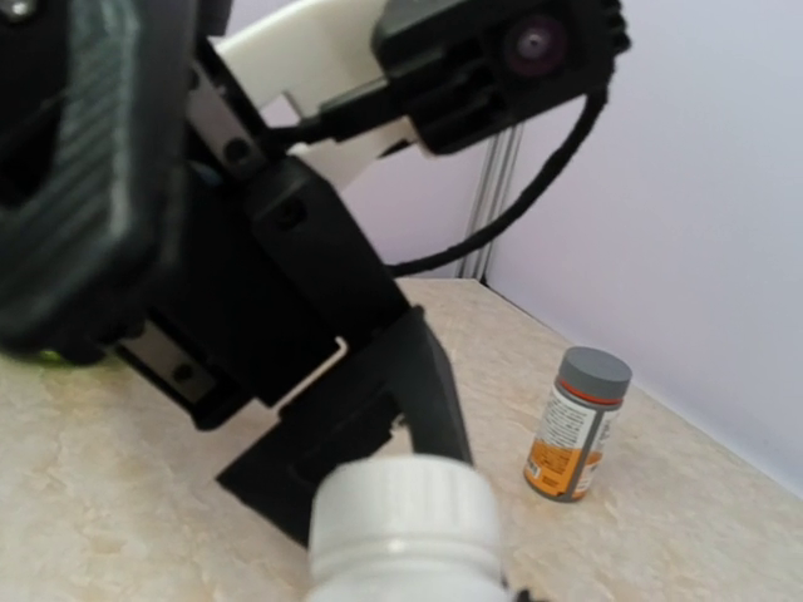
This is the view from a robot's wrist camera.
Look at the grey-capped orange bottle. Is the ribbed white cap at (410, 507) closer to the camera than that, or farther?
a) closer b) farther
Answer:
a)
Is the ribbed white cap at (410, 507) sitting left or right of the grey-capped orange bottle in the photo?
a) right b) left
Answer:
b)
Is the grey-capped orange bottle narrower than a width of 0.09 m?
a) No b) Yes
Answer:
b)
